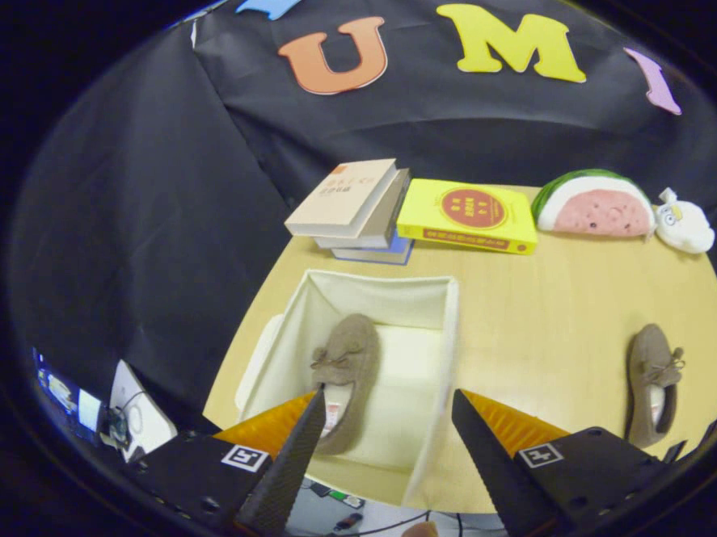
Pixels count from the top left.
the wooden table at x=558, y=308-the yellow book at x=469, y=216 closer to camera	the wooden table
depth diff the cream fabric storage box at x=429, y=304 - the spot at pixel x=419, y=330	-68 mm
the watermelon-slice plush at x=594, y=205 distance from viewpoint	319 mm
